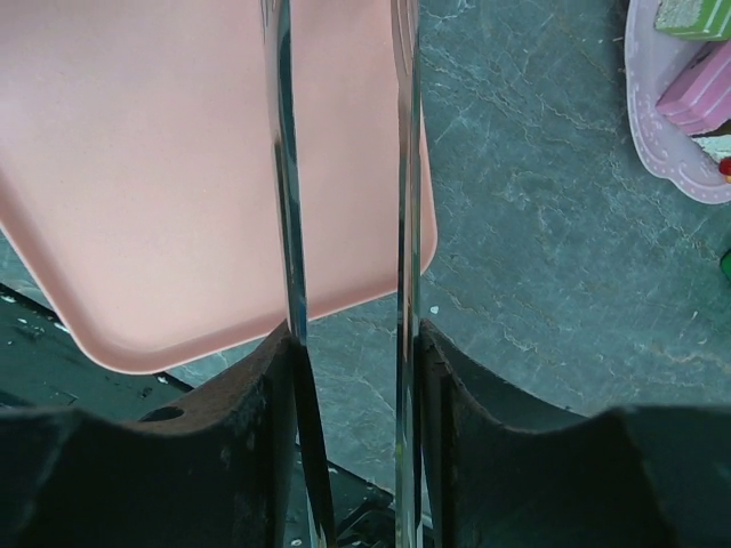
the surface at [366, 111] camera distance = 9.8 inches.
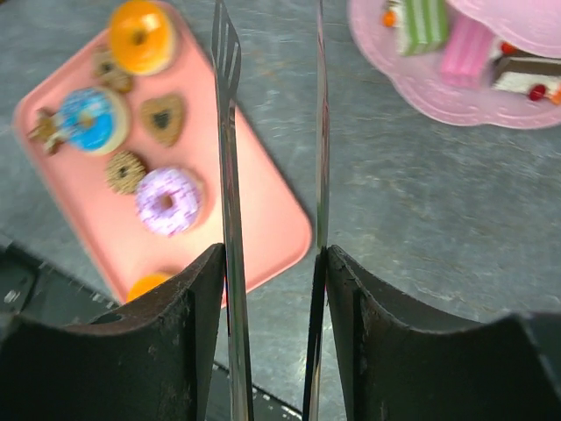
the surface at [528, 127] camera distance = 11.4 inches.
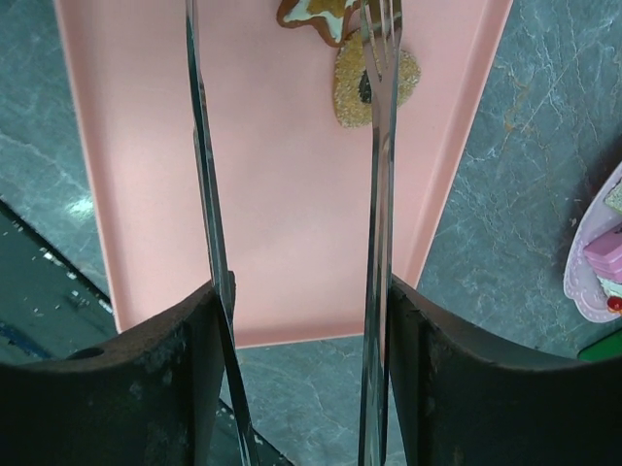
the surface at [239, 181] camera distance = 9.1 inches.
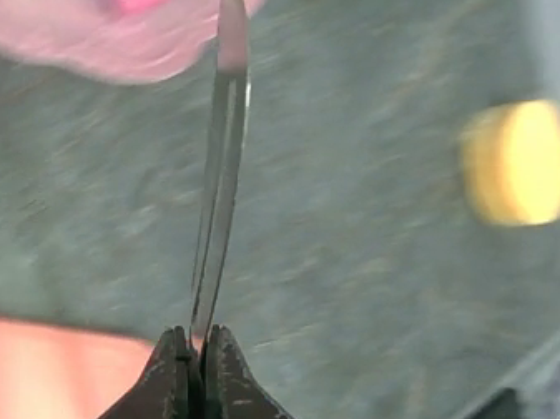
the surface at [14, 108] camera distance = 12.9 inches.
